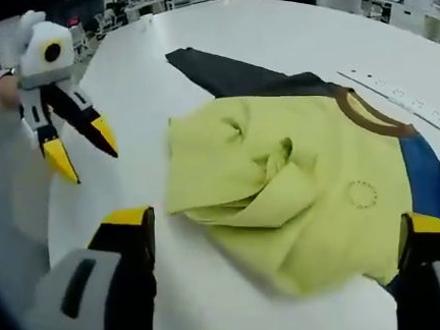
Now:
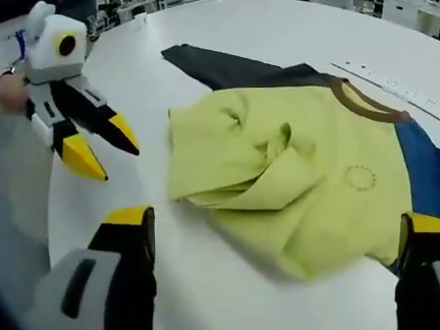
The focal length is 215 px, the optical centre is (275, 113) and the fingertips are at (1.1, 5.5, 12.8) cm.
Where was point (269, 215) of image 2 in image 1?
[267, 232]
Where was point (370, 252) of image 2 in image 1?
[368, 271]
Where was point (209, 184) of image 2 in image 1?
[207, 200]
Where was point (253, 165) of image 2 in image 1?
[252, 180]
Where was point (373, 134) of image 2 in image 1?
[376, 148]
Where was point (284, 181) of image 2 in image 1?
[284, 198]
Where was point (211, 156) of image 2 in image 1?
[210, 169]
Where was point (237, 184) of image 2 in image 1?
[237, 201]
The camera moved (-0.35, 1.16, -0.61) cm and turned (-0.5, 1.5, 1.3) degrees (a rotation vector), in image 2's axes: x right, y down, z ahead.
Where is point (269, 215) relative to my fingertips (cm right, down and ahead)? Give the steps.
In image 1: (267, 232)
Lens distortion: too large to triangulate
Estimated depth ≈ 15.7 cm
Right of the camera ≈ -0.5 cm
Down from the camera ≈ 8.1 cm
Offset = (right, down, depth) - fingertips = (-0.5, 8.1, 15.7) - (1.1, 5.5, 12.8) = (-1.6, 2.6, 2.9) cm
Would closing now pinch that exact spot? no
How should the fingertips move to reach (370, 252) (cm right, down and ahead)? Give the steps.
In image 1: (368, 271)
Lens distortion: too large to triangulate
Estimated depth ≈ 13.7 cm
Right of the camera ≈ 7.7 cm
Down from the camera ≈ 11.4 cm
Offset = (right, down, depth) - fingertips = (7.7, 11.4, 13.7) - (1.1, 5.5, 12.8) = (6.6, 5.9, 0.9) cm
Would closing now pinch that exact spot? no
